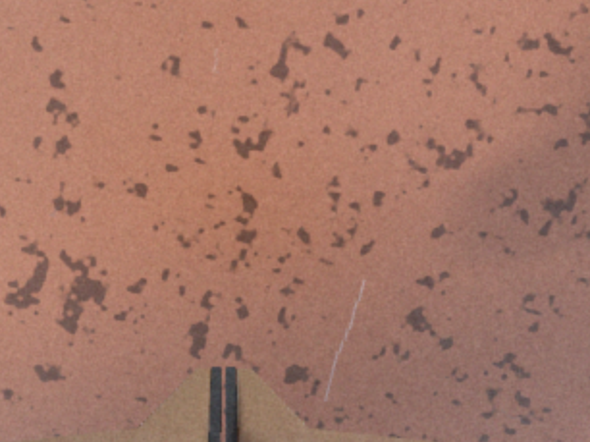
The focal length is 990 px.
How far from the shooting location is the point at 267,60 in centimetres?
20.5

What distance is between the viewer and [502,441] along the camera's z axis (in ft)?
0.762

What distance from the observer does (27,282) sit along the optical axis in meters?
0.214

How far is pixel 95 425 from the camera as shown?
224mm

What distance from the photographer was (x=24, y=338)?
0.712ft

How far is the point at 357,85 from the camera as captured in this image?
0.208 meters

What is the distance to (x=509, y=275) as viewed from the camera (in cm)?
22.2
